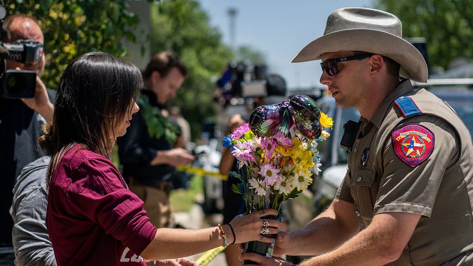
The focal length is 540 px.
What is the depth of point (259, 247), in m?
2.652
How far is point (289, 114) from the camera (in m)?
2.551
